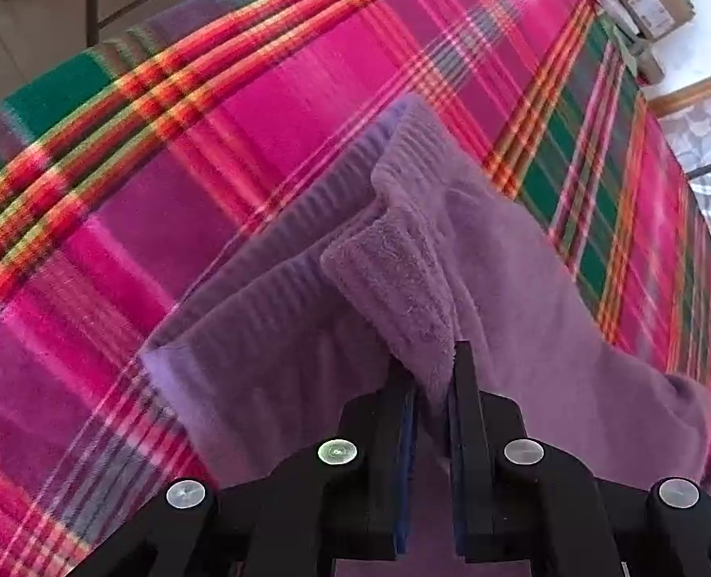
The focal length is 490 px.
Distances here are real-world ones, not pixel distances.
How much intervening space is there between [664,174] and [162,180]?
57.6cm

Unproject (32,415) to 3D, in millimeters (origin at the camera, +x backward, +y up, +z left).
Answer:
(-116, -39, 94)

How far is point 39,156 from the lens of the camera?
0.421ft

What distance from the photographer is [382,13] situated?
0.785 ft

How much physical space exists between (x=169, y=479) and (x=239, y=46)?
162mm

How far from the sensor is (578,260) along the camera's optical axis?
31.7 cm

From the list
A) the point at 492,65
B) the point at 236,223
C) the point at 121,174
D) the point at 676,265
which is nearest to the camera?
the point at 121,174

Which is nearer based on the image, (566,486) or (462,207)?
(566,486)

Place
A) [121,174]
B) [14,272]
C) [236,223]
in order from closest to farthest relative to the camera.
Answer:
[14,272]
[121,174]
[236,223]

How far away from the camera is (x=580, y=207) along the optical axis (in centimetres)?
33.6

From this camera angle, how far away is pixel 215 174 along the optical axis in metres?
0.167

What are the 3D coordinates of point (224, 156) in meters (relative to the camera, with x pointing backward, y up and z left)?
(-0.171, 0.046, 0.049)

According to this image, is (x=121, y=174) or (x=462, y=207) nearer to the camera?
(x=121, y=174)

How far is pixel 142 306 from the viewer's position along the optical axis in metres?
0.144

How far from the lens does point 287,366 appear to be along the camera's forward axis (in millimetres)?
155

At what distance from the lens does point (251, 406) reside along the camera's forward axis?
14.6 cm

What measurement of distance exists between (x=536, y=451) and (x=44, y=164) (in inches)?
6.05

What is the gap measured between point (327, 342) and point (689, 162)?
194.6 centimetres

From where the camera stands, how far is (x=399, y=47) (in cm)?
24.3

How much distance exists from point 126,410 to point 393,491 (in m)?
0.092

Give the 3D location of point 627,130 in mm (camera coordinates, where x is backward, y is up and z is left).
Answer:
(-451, 166, -289)

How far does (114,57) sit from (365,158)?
0.364 ft

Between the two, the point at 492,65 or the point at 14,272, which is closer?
the point at 14,272
